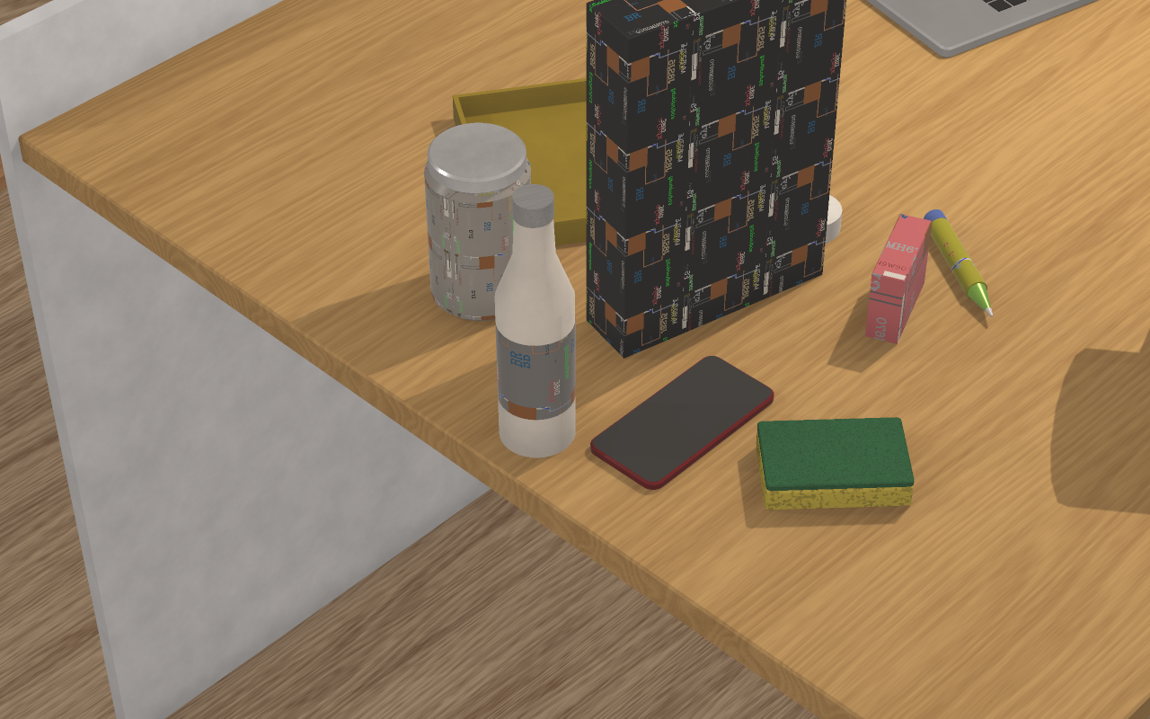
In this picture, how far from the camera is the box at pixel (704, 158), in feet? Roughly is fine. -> Approx. 6 ft.
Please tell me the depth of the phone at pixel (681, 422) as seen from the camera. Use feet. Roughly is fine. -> Approx. 6 ft.
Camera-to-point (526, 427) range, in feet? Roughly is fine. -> Approx. 6 ft.
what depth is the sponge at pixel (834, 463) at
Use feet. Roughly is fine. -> Approx. 6 ft.
